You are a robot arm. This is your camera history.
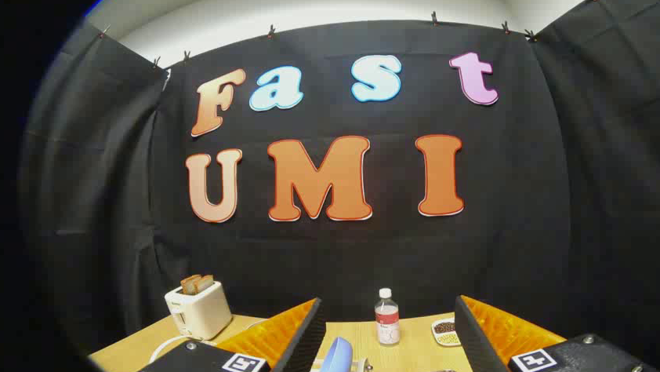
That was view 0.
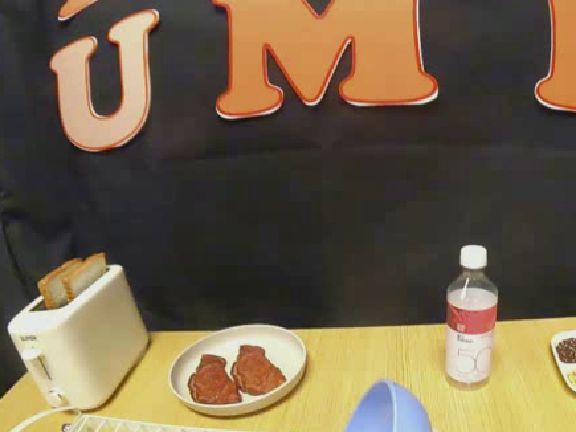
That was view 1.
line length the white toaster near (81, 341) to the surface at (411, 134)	563 mm
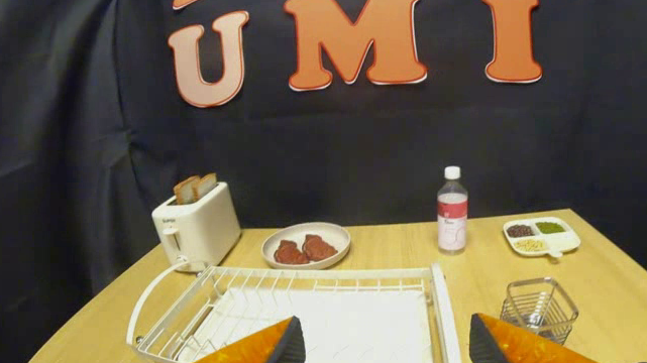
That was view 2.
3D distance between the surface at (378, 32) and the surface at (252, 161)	508 mm
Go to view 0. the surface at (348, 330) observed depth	640 mm
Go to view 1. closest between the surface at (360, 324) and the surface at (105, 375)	the surface at (105, 375)
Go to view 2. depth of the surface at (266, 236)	806 mm
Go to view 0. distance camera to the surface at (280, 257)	826 mm
